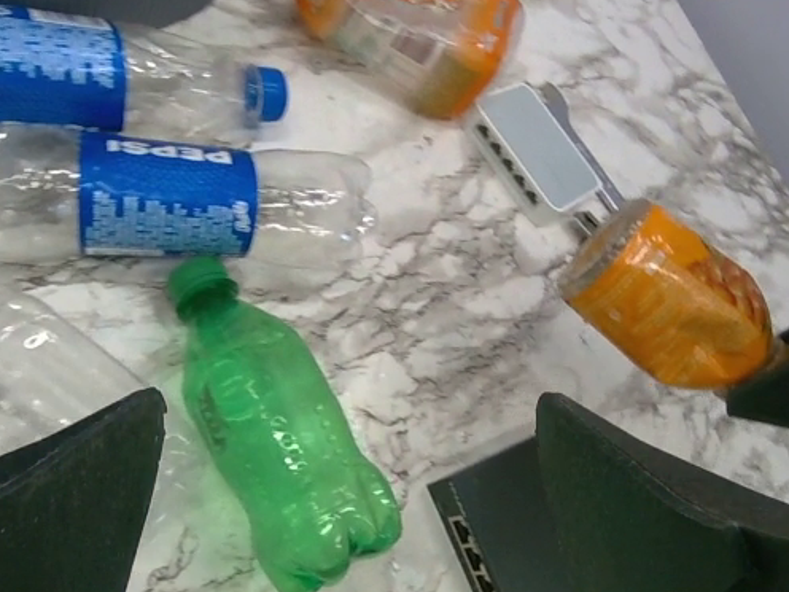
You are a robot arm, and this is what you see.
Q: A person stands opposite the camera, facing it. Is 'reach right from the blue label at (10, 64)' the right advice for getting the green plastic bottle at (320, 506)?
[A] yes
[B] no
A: B
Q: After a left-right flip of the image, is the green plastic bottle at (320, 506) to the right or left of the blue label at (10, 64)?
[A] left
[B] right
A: A
